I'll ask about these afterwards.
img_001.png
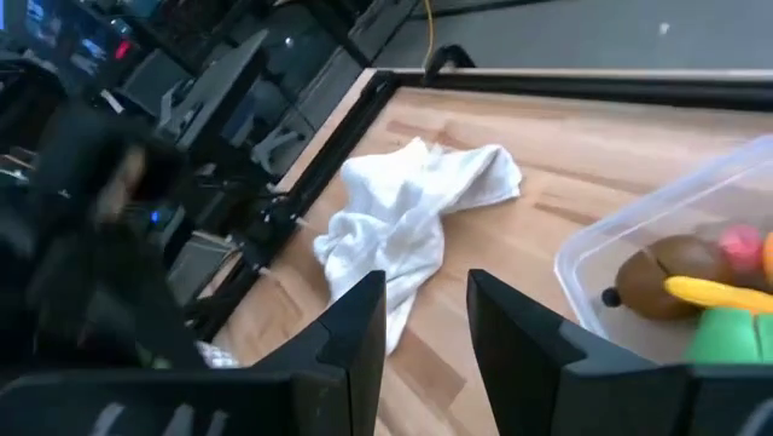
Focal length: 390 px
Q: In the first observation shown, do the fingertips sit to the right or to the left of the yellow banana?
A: left
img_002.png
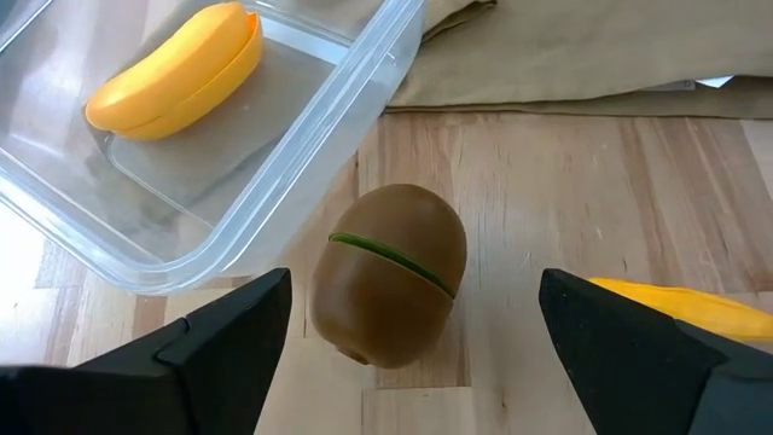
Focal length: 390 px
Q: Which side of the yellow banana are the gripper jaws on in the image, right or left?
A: right
